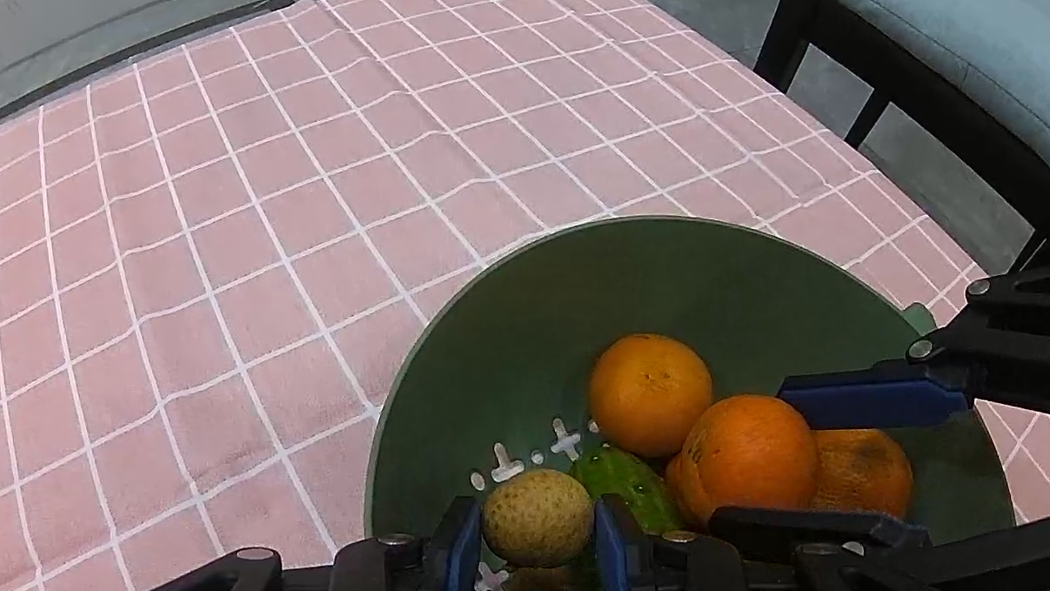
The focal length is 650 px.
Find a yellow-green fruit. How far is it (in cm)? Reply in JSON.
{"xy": [539, 512], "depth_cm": 15.4}
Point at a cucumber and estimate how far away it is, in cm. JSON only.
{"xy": [607, 473], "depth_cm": 20.1}
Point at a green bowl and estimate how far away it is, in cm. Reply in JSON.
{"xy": [491, 386], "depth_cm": 20.8}
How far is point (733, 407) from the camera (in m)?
0.18
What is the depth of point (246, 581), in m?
0.09
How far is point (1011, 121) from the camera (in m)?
0.41
